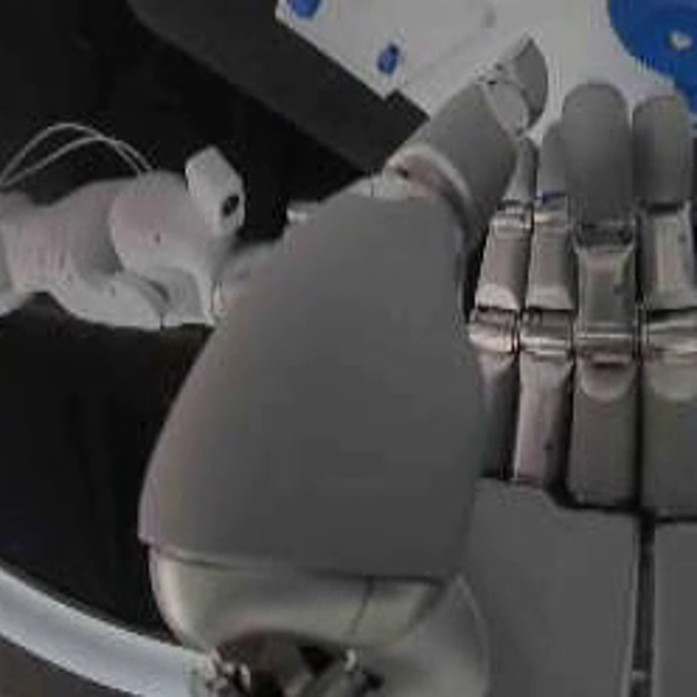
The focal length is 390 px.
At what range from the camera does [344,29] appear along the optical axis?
8.34 inches

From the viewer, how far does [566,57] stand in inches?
5.64

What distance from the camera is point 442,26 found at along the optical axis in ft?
0.545

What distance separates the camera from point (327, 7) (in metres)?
0.197

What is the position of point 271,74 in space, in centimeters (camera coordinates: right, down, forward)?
(-10.8, -26.7, 42.8)

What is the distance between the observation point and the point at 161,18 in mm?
426

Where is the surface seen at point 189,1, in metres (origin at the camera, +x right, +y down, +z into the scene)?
(-0.196, -0.293, 0.342)

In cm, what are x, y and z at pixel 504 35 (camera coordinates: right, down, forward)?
(7.7, -12.9, 15.7)

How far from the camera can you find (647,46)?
0.090 meters

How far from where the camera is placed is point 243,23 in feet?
1.092

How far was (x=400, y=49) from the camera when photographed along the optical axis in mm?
202

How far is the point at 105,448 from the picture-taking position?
41.68 inches

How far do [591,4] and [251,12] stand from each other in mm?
309
